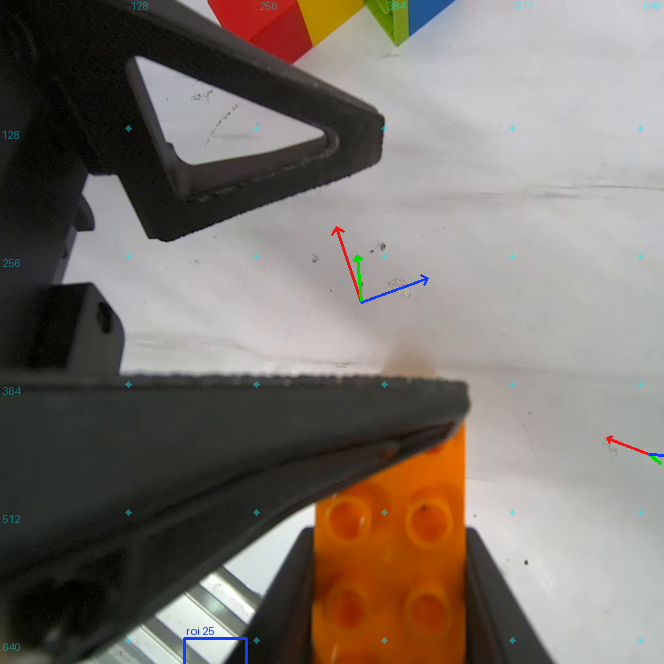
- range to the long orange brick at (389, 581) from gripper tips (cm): 2.0
